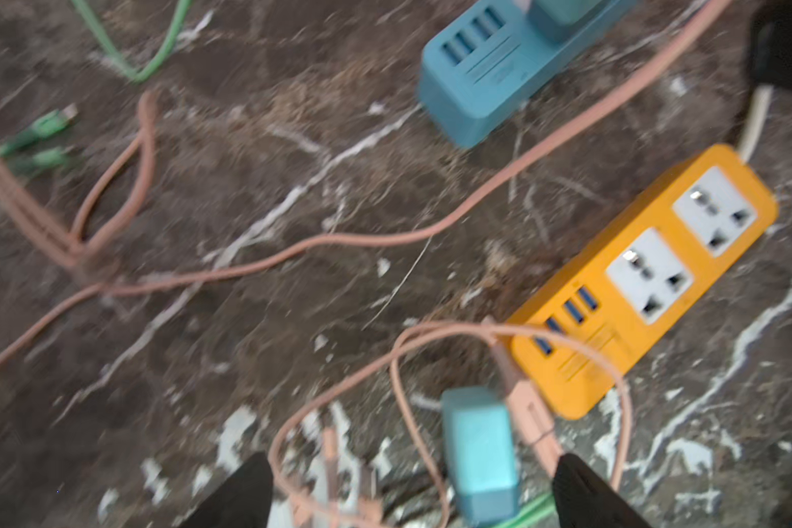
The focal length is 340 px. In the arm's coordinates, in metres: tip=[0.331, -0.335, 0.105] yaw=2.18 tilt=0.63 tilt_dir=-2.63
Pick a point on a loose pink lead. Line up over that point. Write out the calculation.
Loose pink lead: pixel (394, 375)
Where the gripper would land: (401, 403)
Error right in the image ≈ -0.004 m
Error up in the image ≈ 0.014 m
Image right, in the arm's axes = (cos(yaw), sin(yaw)) = (cos(2.18), sin(2.18)) = (-0.572, 0.820)
Image up, in the arm's axes = (-sin(yaw), cos(yaw)) = (-0.820, -0.572)
Move = error right × image right + error up × image up = -0.004 × (-0.572, 0.820) + 0.014 × (-0.820, -0.572) = (-0.009, -0.011) m
Target = tip + move = (0.331, -0.335) + (-0.009, -0.011) = (0.322, -0.346) m
Length of the move = √((-0.009)² + (-0.011)²) = 0.014 m
Already lined up (within 0.02 m)? 0.014 < 0.02, so yes
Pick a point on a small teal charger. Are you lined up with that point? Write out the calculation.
Small teal charger: pixel (480, 454)
Where the gripper would land: (401, 403)
Error right in the image ≈ 0.033 m
Error up in the image ≈ -0.013 m
Image right, in the arm's axes = (cos(yaw), sin(yaw)) = (cos(2.18), sin(2.18)) = (-0.572, 0.820)
Image up, in the arm's axes = (-sin(yaw), cos(yaw)) = (-0.820, -0.572)
Move = error right × image right + error up × image up = 0.033 × (-0.572, 0.820) + (-0.013) × (-0.820, -0.572) = (-0.008, 0.034) m
Target = tip + move = (0.331, -0.335) + (-0.008, 0.034) = (0.323, -0.301) m
Length of the move = √((-0.008)² + 0.034²) = 0.035 m
Lined up (within 0.02 m)? 0.035 ≥ 0.02, so no
